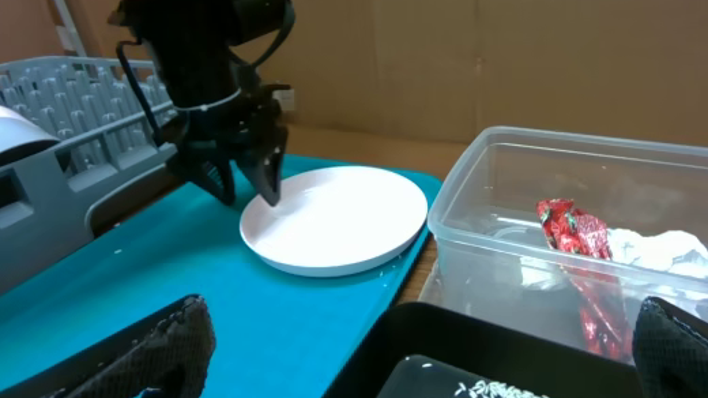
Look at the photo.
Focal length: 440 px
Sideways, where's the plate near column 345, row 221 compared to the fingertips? My estimate is 8.1 cm to the left.
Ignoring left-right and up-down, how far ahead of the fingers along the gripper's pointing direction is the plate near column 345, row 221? 31.6 cm ahead.
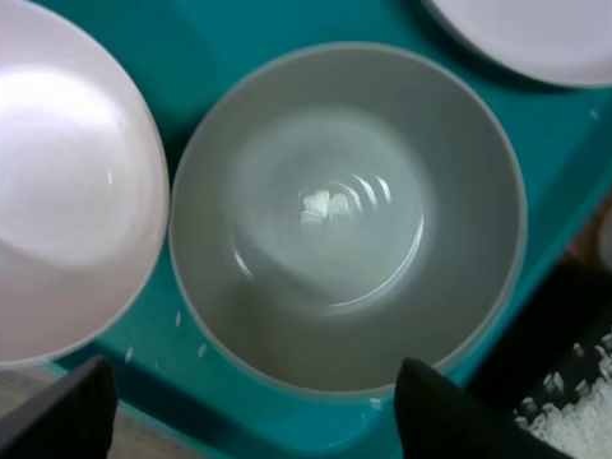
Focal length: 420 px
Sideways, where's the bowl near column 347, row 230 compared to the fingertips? My estimate is 4.1 cm to the right.
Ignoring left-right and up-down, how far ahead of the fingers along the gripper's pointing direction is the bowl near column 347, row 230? 9.7 cm ahead.
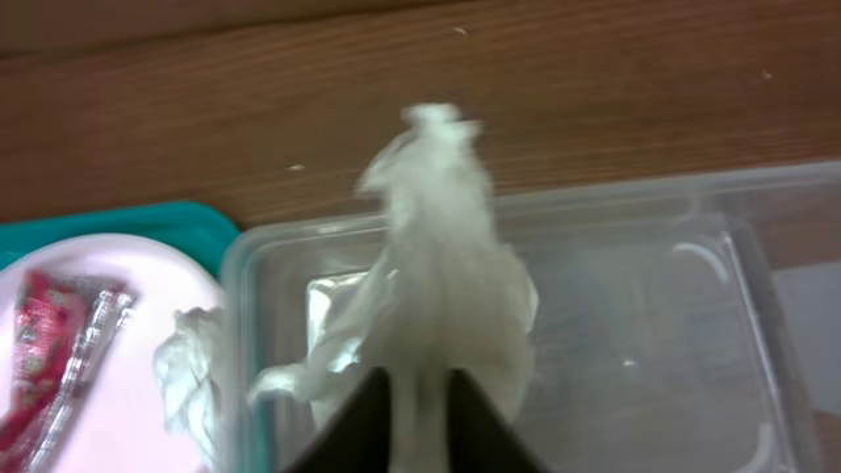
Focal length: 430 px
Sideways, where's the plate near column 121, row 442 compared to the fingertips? My estimate is 18.3 cm to the left.
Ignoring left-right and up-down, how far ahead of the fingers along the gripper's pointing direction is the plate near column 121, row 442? 11.1 cm ahead.
